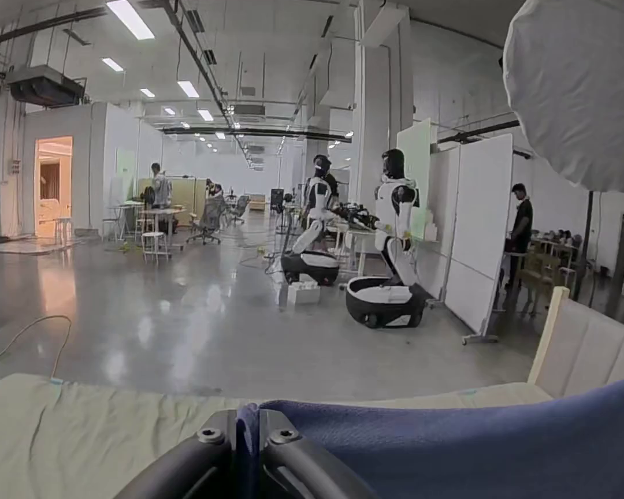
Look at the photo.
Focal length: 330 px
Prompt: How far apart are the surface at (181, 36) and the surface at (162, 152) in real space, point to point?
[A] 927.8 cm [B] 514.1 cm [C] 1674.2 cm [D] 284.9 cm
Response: D

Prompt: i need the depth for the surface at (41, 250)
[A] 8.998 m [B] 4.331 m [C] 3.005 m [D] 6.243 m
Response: B

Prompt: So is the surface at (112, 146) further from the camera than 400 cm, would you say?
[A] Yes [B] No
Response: A

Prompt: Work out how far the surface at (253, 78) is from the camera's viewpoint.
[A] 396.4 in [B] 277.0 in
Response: B

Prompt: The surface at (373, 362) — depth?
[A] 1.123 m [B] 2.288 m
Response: B

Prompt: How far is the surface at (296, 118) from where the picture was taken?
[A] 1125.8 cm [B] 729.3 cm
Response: B

